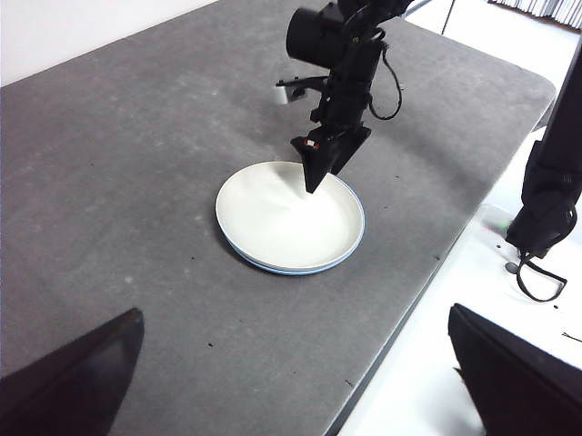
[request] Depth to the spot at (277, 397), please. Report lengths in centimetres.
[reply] About 43.7 cm.
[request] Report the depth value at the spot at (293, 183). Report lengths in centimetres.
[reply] About 62.8 cm.
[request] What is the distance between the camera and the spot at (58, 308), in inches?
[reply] About 18.9 in.
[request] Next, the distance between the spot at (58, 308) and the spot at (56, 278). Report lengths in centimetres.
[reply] About 4.3 cm.
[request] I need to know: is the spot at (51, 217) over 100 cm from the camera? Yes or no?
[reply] No.
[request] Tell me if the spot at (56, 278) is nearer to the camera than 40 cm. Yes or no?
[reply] No.
